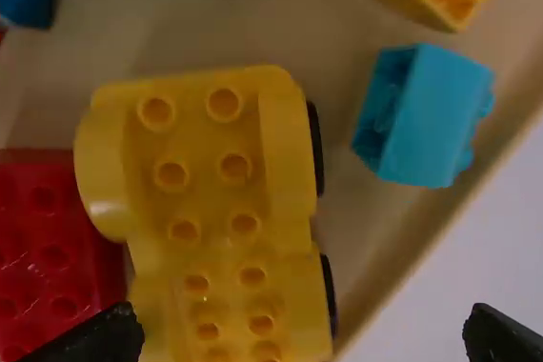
Starting at the teal block at 429,114 and applying the offset to the red block at 43,243 twice, on which side of the red block at 43,243 do you land, left or right?
=> left
As the wrist camera sees it, which direction, left or right, brings the gripper toward contact with the red block at 43,243?
=> left
Going from the bottom of the image toward the top, which do you get to later: the teal block at 429,114 or the red block at 43,243?
=> the teal block
